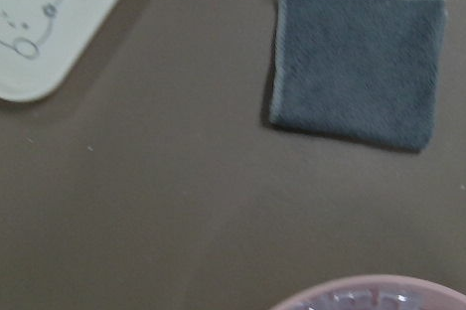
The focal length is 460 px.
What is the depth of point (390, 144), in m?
0.34
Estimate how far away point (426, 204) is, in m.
0.34
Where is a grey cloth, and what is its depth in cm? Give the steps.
Pixel: (359, 50)
Opposite edges: (277, 53), (436, 73)
Size in pixels = √((436 - 277)² + (73 - 53)²) = 160 px
Real size ≈ 12.2 cm
Distance = focal length · real size / size in pixels = 460 · 12.2 / 160 = 35.1 cm
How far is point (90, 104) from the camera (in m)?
0.33
